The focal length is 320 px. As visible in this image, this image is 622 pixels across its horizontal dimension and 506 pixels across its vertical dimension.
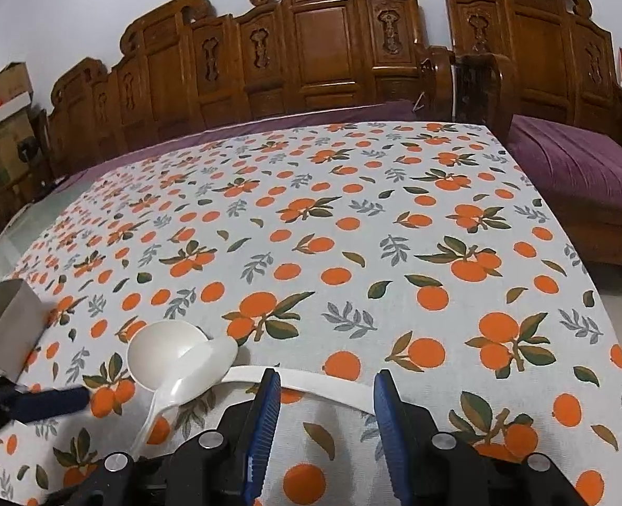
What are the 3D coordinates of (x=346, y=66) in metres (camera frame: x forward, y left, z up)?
(1.026, -0.117, 0.682)

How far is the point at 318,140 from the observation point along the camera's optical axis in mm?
486

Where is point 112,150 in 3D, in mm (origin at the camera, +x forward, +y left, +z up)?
(1412, 1044, 576)

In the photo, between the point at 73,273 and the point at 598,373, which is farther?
the point at 73,273

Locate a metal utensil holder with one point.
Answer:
(1, 324)

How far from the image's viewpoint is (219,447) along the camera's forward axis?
0.069 m

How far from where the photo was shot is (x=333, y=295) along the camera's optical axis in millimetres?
220

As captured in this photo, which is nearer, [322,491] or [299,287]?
[322,491]

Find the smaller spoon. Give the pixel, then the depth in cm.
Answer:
(192, 381), 16.4 cm

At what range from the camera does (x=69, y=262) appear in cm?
36.0

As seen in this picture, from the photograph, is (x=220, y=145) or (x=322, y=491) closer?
(x=322, y=491)

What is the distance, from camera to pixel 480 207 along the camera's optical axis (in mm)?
278

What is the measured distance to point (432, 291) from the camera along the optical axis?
0.206 metres

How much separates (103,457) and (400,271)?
245 millimetres

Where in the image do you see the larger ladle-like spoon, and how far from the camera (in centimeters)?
(164, 353), 18.3 centimeters

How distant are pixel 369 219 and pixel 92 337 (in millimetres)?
272

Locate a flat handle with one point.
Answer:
(323, 386)

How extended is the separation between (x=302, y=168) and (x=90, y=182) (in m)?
0.635

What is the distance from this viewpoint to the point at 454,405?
142 millimetres

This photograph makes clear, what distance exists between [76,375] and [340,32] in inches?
48.29

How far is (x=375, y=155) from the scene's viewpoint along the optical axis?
40.5 cm
